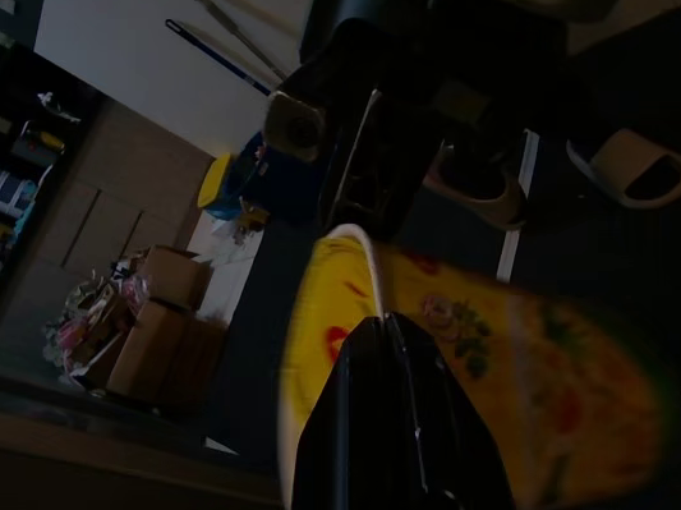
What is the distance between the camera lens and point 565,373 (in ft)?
0.48

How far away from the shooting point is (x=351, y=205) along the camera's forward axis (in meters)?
0.19

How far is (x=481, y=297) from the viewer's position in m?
0.15

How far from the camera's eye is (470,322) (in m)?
0.14

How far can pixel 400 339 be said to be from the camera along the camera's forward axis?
92 millimetres

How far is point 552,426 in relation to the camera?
0.14 m

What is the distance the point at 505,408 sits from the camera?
13.6 centimetres

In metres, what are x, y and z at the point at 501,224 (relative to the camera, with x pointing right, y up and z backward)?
(0.276, 0.052, -0.883)

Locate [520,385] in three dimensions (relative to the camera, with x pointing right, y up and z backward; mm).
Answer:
(50, -36, -141)

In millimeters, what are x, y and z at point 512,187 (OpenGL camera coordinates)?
(272, 106, -814)

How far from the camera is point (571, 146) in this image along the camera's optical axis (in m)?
0.77

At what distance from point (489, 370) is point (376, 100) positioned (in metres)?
0.09

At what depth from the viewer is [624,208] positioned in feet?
2.46
